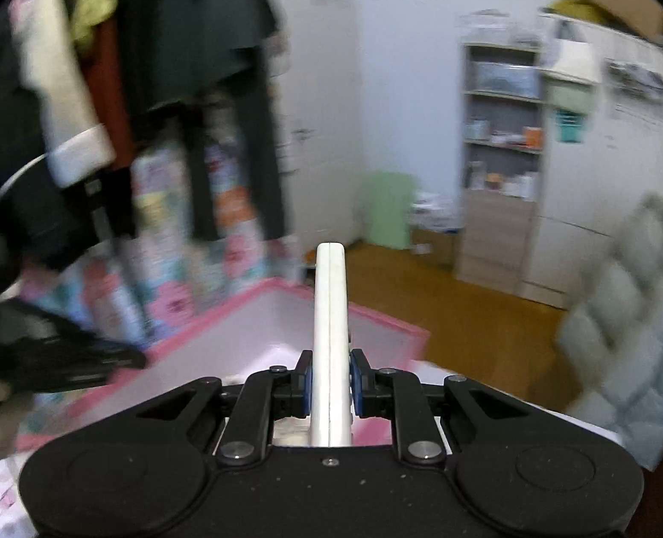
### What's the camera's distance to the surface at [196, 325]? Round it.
Along the camera's viewing axis, the surface at [196, 325] is 32 centimetres out.

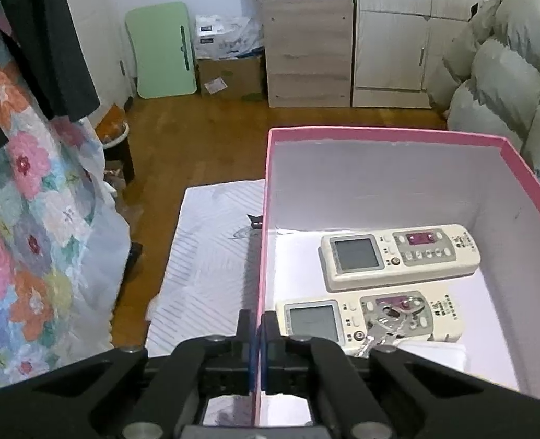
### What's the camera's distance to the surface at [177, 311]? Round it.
Along the camera's viewing axis, the surface at [177, 311] is 30 centimetres out.

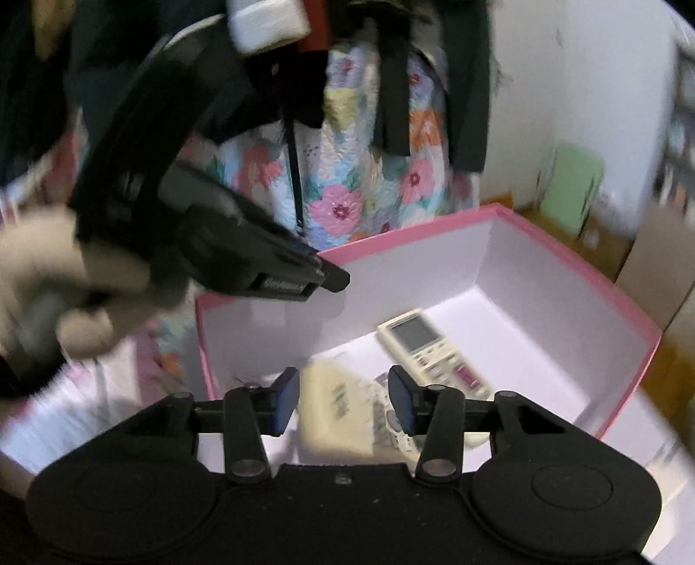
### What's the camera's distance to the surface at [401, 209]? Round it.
Along the camera's viewing axis, the surface at [401, 209] is 107 centimetres out.

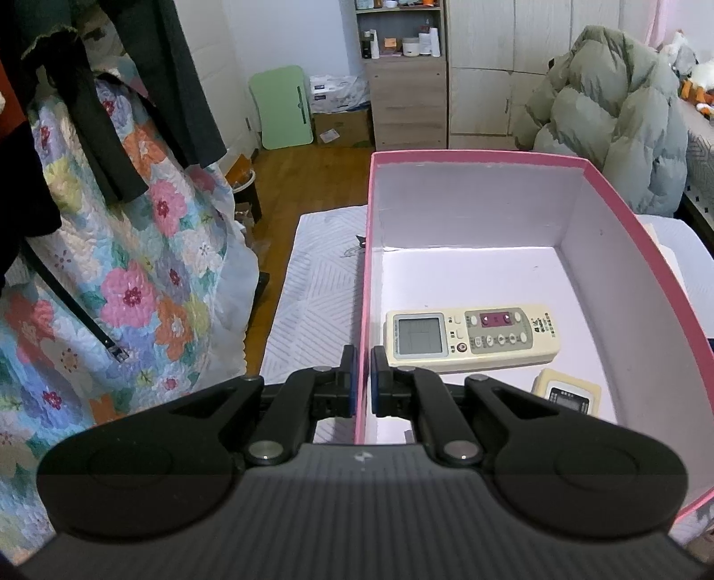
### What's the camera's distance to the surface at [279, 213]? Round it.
Along the camera's viewing axis, the surface at [279, 213] is 168 centimetres out.

